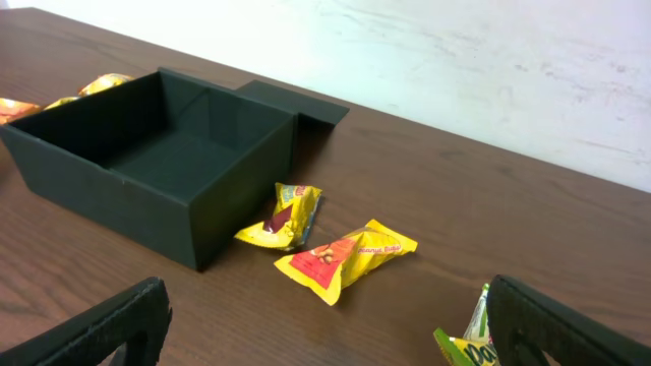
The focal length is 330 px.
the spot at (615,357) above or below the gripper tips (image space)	below
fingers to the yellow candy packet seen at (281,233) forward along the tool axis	0.180 m
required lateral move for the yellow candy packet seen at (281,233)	left
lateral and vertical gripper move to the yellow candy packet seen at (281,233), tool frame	0.038 m left, 0.096 m down
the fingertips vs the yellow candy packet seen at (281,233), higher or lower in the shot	lower
